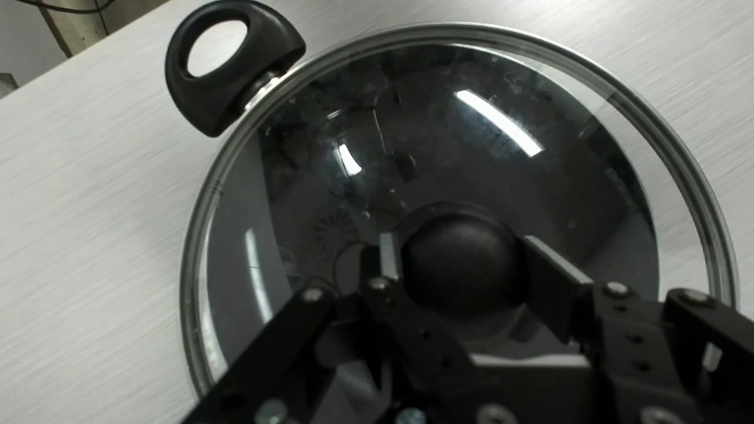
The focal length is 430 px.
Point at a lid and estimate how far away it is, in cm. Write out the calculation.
Pixel: (451, 113)
Endpoints: (189, 229), (683, 145)
Apparent size = √((683 - 189)² + (229 - 145)²) = 501 px
Real size ≈ 24.7 cm
Depth = focal length · real size / apparent size = 430 · 24.7 / 501 = 21.2 cm
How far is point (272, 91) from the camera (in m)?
0.231
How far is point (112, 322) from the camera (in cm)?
33.8
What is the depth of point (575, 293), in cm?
12.6
